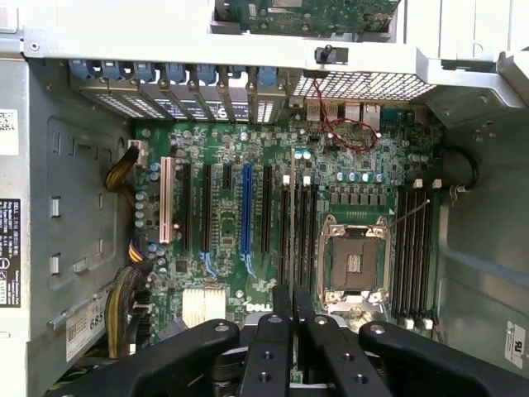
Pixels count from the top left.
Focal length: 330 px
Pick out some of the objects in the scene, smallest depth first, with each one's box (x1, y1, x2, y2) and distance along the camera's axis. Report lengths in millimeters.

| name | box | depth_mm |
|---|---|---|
| black yellow cable bundle | [105, 265, 145, 359] | 260 |
| black yellow cable bundle | [105, 146, 140, 207] | 270 |
| green circuit board | [229, 0, 399, 36] | 305 |
| white connector slot | [160, 157, 174, 243] | 324 |
| white connector slot | [127, 140, 149, 167] | 324 |
| red wire | [313, 79, 379, 153] | 331 |
| black RAM slot | [183, 164, 193, 251] | 332 |
| black RAM slot | [222, 165, 233, 190] | 334 |
| black RAM slot | [261, 165, 273, 253] | 335 |
| blue expansion slot | [241, 164, 257, 278] | 336 |
| black RAM slot | [202, 165, 212, 252] | 337 |
| black RAM slot | [307, 185, 319, 296] | 337 |
| black RAM slot | [278, 187, 289, 285] | 340 |
| black RAM slot | [297, 186, 308, 287] | 340 |
| green circuit board | [135, 108, 443, 342] | 343 |
| black RAM slot | [420, 195, 433, 313] | 346 |
| black RAM slot | [393, 189, 408, 317] | 351 |
| black RAM slot | [412, 190, 429, 315] | 353 |

